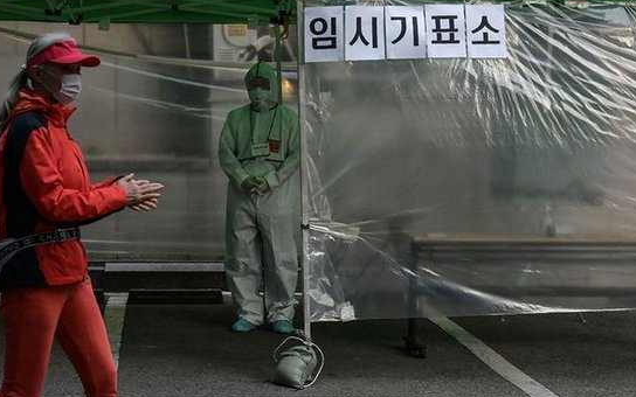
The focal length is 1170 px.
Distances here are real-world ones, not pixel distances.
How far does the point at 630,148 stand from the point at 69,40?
4.19m

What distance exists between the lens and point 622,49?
288 inches

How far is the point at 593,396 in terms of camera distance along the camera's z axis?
22.1 feet

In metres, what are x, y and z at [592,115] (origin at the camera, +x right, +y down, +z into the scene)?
(1.70, -0.52, 7.33)

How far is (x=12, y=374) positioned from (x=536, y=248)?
3.93 meters

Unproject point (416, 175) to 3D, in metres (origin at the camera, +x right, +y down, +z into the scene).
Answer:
(0.61, -0.14, 7.25)

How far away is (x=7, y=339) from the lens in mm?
4252

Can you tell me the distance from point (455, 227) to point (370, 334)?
1.68 metres

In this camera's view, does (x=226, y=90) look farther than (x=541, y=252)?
Yes

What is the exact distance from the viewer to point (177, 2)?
841 centimetres

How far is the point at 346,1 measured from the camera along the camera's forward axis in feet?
22.6

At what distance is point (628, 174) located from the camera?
7.39 metres

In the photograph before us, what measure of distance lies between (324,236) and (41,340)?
3.06m

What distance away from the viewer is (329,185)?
23.3ft

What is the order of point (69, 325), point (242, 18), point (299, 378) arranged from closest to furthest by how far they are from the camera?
point (69, 325)
point (299, 378)
point (242, 18)

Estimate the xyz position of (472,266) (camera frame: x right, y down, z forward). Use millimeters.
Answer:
(943, 417, 7180)

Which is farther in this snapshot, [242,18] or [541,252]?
[242,18]

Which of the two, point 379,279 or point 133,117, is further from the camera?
point 133,117

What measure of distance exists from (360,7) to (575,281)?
215cm

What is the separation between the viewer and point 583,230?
7376 mm

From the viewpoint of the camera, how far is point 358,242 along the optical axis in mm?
7100

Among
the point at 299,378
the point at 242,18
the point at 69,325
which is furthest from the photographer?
the point at 242,18

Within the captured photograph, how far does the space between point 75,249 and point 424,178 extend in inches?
133
